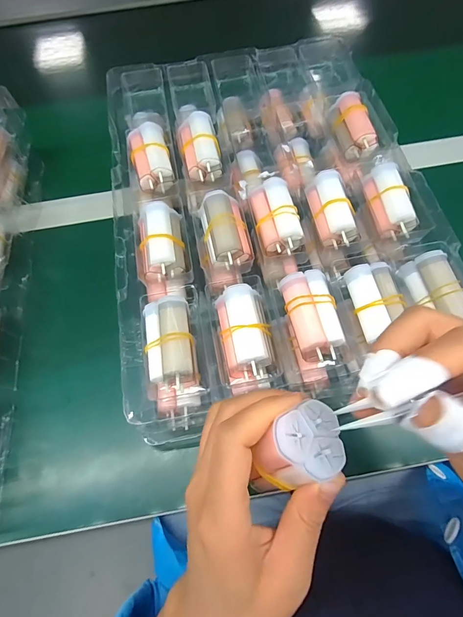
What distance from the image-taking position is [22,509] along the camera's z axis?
0.888ft

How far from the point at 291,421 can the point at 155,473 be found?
0.164 m

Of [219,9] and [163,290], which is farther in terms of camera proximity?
[219,9]

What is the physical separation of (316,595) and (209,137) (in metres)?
0.364

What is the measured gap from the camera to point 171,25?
1.276 m

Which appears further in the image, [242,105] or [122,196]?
[242,105]

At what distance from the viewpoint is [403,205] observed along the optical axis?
290 mm

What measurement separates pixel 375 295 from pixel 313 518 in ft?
0.524

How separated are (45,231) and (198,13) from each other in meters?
1.328

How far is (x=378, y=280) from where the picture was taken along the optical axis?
0.261 metres

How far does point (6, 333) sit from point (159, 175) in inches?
7.88

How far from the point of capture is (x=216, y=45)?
1.324 m

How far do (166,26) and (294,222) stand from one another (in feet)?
4.695

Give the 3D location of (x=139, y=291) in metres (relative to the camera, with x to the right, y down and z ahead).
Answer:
(-0.081, -0.015, 0.302)

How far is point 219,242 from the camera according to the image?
0.279m

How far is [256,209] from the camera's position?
301 millimetres

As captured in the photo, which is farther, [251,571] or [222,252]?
[222,252]

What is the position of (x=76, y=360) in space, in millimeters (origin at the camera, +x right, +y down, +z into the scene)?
(-153, 51, 336)

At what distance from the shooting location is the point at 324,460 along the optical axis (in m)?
0.159

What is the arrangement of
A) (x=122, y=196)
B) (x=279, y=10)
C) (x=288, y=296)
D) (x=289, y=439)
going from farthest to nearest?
(x=279, y=10) > (x=122, y=196) > (x=288, y=296) > (x=289, y=439)

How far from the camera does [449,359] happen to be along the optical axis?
13.5cm

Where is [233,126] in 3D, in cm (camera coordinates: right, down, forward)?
(0.3, -21.0, 39.4)

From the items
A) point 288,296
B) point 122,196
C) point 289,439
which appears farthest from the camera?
point 122,196
